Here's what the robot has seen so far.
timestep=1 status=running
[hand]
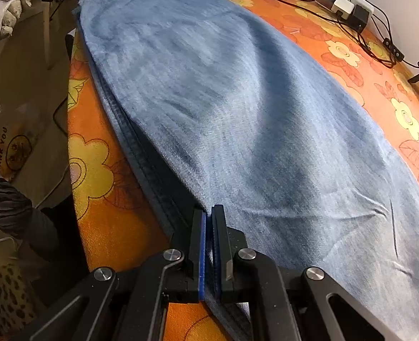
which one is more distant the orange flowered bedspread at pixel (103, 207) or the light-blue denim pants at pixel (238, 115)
the light-blue denim pants
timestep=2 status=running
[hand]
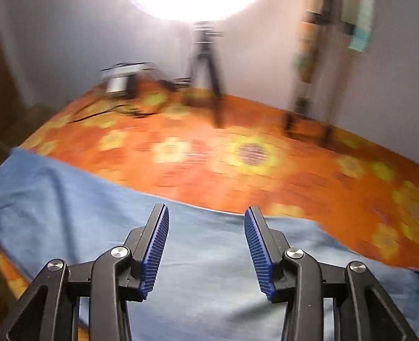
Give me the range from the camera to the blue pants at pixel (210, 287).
10.3 inches
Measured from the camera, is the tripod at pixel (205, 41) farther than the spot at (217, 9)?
yes
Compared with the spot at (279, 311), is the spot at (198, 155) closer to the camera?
no
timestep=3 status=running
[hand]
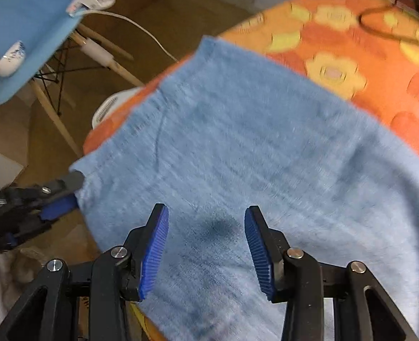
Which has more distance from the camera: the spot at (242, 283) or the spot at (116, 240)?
the spot at (116, 240)
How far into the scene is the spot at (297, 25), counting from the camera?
8.7 inches
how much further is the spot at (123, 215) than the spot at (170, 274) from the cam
1.2 inches
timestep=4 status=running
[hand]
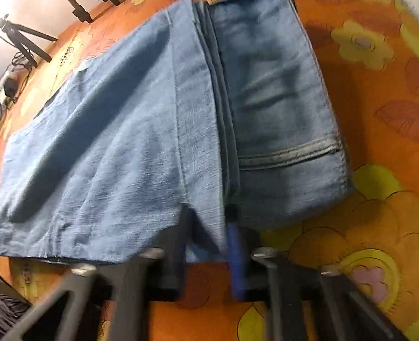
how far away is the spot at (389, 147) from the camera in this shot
4.9 inches
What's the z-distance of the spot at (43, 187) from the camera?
8.2 inches
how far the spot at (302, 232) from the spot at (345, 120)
3.6 inches
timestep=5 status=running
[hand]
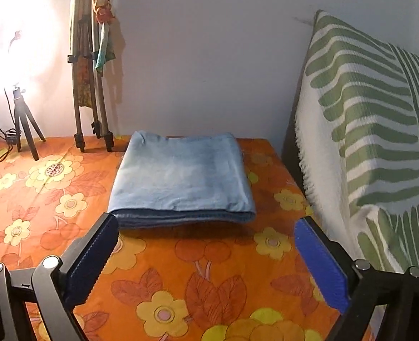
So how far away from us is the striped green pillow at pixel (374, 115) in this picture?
13.1 inches
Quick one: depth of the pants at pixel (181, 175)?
17.1 inches
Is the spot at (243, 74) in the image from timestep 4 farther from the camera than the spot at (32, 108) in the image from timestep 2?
no
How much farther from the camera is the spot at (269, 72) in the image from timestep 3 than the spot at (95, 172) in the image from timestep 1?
1.9 inches
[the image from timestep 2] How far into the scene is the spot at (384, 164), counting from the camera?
15.7 inches
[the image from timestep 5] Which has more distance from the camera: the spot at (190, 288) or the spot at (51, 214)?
the spot at (51, 214)
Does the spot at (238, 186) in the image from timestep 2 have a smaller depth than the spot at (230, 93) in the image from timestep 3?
no
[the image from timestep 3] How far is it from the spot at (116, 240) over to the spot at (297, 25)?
12.4 inches
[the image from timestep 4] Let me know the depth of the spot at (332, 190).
4.2 inches
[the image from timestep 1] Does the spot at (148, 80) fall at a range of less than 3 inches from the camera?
no
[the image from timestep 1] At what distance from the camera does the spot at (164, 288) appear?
2.6 inches
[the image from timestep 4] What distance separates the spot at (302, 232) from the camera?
5.3 inches
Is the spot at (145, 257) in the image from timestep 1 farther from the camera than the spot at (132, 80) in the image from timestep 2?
no
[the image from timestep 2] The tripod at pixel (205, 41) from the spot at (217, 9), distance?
3.0 inches
